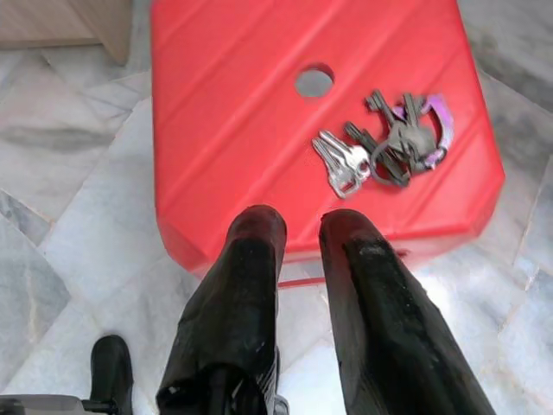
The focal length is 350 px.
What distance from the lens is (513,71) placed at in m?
0.736

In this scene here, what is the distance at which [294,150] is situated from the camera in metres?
0.256

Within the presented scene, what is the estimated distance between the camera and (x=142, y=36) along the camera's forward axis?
2.628 feet

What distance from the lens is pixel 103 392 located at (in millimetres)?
575

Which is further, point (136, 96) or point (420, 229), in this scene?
point (136, 96)

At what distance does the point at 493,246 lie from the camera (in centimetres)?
65.7

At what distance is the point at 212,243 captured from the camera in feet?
0.803

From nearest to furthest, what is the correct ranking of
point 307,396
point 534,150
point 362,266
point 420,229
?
1. point 362,266
2. point 420,229
3. point 307,396
4. point 534,150

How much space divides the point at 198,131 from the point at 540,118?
29.78 inches

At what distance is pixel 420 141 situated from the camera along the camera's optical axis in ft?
0.810

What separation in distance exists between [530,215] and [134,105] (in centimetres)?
83.9

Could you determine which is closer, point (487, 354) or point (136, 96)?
point (487, 354)

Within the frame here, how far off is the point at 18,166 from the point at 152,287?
39.5cm

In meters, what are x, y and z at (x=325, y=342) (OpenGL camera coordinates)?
(0.090, -0.251, -0.624)

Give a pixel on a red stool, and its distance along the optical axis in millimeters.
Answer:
(232,130), 261 millimeters

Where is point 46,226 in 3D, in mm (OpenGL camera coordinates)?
(-457, -48, -693)

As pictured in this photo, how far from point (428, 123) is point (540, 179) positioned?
1.937 ft

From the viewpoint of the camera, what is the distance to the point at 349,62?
271 millimetres
